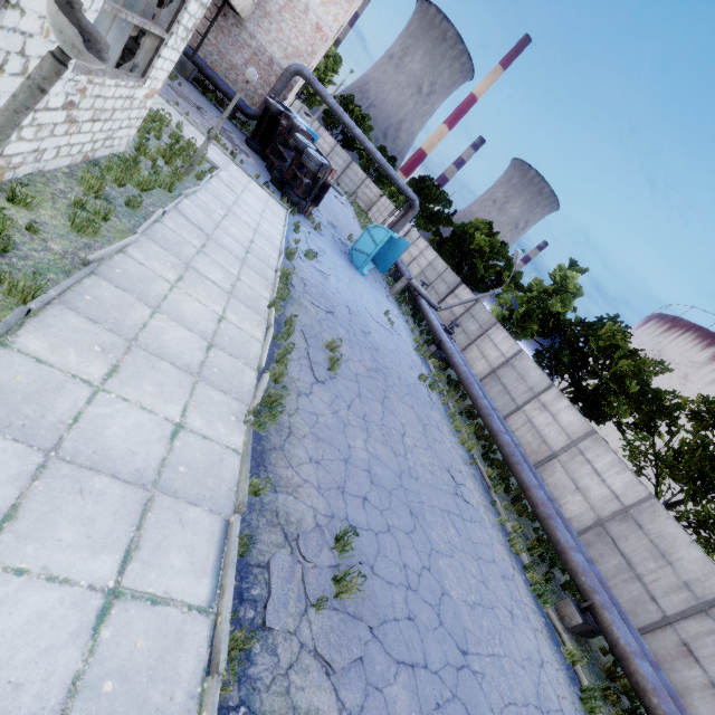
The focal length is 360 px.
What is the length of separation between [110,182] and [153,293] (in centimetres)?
329

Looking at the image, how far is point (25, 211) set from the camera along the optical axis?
521cm

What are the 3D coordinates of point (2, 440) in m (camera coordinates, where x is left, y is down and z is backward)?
(3.18, 0.75, -3.21)

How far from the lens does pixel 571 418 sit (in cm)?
1502

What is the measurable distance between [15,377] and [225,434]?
7.83 feet

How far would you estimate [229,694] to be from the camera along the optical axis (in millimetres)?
3072

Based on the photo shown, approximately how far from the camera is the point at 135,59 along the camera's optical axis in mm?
7727

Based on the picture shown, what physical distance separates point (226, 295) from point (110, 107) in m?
3.93

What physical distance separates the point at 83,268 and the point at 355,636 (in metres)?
6.35

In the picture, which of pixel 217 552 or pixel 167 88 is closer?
pixel 217 552

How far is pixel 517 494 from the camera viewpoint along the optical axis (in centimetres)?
1343

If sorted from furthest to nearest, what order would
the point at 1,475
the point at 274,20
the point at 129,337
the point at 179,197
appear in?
1. the point at 274,20
2. the point at 179,197
3. the point at 129,337
4. the point at 1,475

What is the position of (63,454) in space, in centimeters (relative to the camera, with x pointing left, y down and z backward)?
(289, 95, -351)

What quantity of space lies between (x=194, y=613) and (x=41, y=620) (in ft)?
3.96

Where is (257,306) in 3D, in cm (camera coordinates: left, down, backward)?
(239, -122, -855)

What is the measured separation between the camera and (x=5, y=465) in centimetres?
311

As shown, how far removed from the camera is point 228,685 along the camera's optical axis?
3258mm

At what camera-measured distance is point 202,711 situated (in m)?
2.96

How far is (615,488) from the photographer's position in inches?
496

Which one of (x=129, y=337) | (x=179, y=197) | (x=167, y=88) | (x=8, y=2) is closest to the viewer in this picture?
(x=8, y=2)

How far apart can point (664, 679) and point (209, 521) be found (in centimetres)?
1119

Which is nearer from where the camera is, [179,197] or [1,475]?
[1,475]

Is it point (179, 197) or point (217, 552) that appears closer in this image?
point (217, 552)
